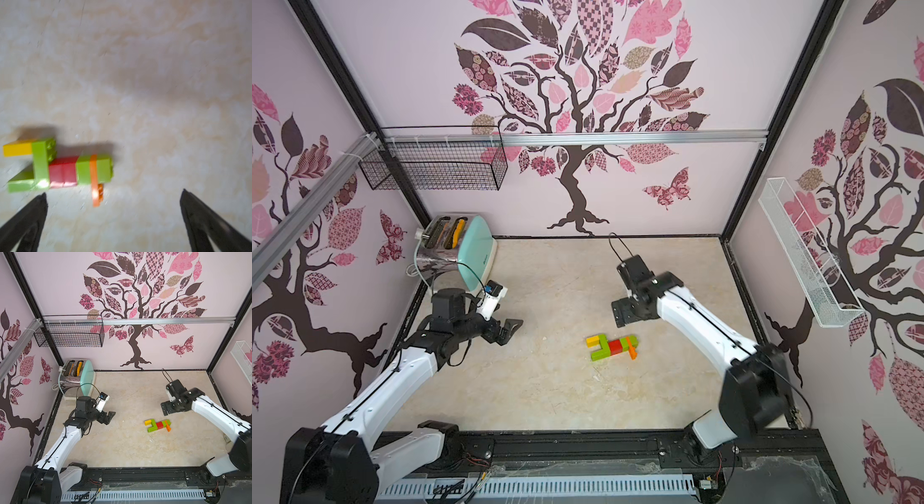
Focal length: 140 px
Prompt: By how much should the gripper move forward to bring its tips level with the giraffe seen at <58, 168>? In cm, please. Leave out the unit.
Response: 8.8

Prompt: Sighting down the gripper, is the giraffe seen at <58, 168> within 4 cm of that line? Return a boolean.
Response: False

